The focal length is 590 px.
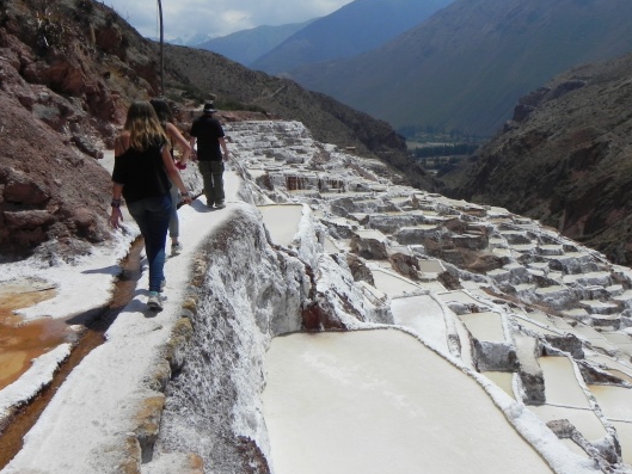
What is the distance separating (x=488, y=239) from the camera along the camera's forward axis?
2493 cm

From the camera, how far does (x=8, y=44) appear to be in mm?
7796

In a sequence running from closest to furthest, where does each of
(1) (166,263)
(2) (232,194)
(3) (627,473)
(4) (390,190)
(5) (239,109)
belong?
(1) (166,263)
(3) (627,473)
(2) (232,194)
(4) (390,190)
(5) (239,109)

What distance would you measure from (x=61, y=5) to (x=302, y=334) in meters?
11.9

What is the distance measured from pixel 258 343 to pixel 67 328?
1.87 m

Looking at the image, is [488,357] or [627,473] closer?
[627,473]

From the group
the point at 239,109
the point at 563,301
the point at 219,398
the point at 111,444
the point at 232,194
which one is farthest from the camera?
the point at 239,109

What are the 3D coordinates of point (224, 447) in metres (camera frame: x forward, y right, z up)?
(3.83, -0.59, -1.34)

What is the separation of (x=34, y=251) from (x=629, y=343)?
18677 mm

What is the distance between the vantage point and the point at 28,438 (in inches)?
126

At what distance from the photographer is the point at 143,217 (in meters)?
4.88

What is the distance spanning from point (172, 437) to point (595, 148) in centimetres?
6619

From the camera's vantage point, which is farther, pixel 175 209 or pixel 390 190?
pixel 390 190

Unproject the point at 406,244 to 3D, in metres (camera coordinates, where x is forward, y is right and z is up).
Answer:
(22.73, 3.48, -0.27)

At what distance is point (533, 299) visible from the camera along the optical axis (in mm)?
21789

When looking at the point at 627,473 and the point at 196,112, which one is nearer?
the point at 627,473

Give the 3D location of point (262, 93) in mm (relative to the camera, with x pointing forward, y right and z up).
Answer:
(73328, -6660, 17774)

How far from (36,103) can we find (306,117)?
217 ft

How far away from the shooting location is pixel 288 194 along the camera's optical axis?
20333 millimetres

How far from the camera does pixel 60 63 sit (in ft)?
28.3

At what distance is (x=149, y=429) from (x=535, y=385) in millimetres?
8283

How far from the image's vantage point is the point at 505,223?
29542 mm

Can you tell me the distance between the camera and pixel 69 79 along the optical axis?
8.94 m
